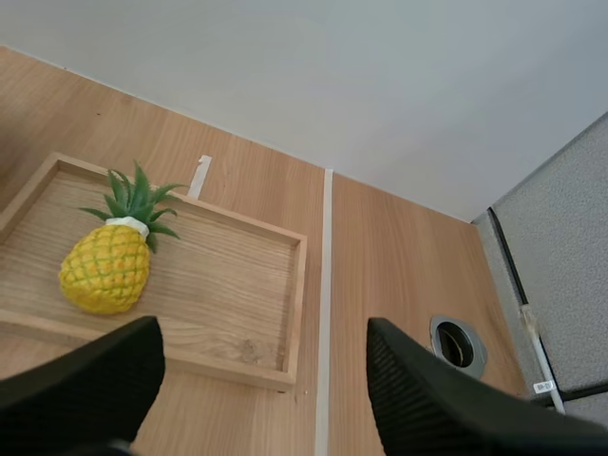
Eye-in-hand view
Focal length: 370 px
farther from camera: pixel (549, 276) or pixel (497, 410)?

Pixel (549, 276).

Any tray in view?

Yes.

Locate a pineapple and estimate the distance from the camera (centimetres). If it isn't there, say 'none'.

(106, 266), 25.6 cm

